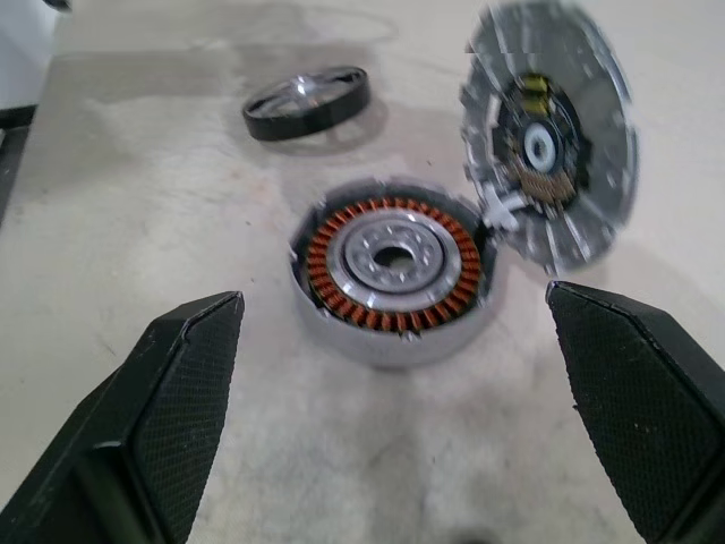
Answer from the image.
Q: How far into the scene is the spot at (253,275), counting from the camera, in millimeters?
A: 221 mm
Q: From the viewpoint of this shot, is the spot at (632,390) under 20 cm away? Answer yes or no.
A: Yes
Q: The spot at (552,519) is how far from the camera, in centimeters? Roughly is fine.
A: 15 cm
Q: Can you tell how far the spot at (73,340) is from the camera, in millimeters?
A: 202 mm
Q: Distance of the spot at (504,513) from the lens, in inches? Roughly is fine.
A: 6 in
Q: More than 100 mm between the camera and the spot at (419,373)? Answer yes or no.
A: Yes
